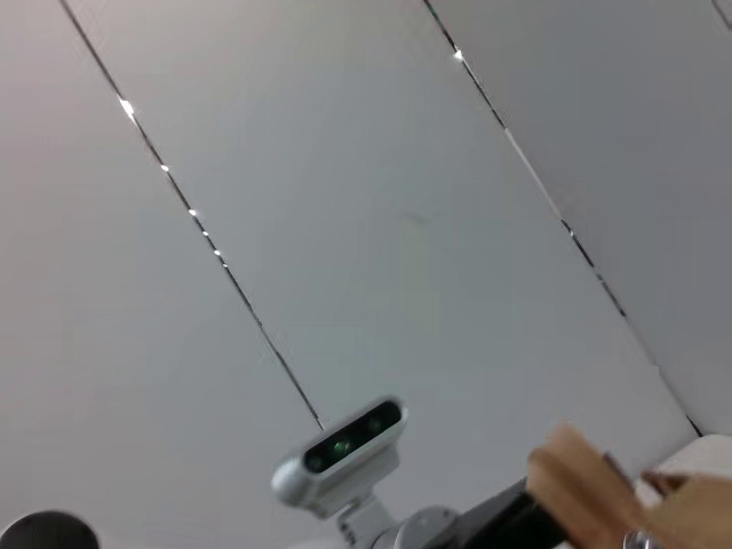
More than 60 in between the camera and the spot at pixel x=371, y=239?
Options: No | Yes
No
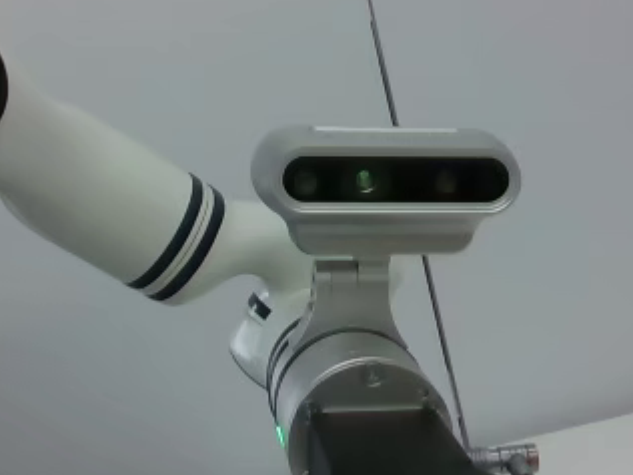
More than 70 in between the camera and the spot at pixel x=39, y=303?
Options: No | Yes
No
